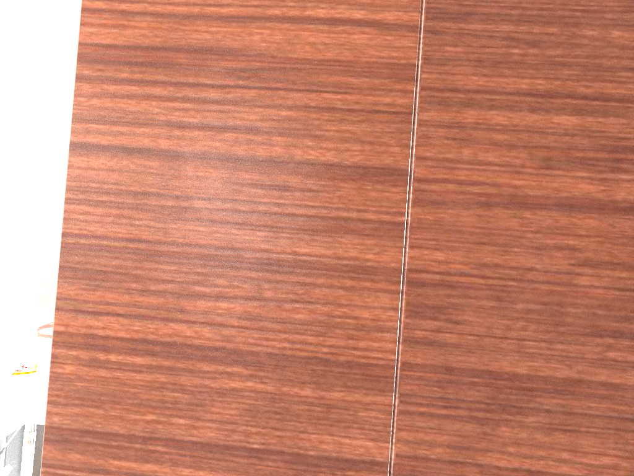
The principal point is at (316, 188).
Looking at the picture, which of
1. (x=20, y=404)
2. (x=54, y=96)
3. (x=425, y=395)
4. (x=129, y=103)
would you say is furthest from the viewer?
(x=54, y=96)

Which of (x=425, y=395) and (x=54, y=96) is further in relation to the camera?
(x=54, y=96)

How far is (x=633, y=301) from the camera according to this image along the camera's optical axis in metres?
0.73

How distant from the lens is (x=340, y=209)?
0.77 meters

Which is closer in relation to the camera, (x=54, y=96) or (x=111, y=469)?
(x=111, y=469)

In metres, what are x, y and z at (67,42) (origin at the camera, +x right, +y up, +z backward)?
(-1.84, 1.08, -4.03)

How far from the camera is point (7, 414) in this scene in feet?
5.68

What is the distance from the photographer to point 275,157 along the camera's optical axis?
777mm

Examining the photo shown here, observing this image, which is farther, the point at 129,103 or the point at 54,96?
the point at 54,96

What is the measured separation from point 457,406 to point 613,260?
0.94 ft

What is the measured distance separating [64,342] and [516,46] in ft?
2.52

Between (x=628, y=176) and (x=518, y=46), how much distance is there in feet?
0.75

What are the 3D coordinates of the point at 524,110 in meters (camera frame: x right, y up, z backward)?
(0.29, 0.11, -0.75)

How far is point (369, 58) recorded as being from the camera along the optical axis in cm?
77

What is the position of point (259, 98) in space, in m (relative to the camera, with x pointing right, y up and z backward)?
(-0.08, 0.13, -0.78)

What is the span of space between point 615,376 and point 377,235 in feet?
1.20

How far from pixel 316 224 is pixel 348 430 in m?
0.29

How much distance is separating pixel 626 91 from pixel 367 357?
0.51 metres

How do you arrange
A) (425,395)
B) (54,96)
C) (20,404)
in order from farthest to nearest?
(54,96) > (20,404) > (425,395)

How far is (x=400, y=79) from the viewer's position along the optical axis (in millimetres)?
766

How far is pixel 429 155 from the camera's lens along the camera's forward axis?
759 mm

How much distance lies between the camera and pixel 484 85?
756mm

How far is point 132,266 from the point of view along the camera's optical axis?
789 mm
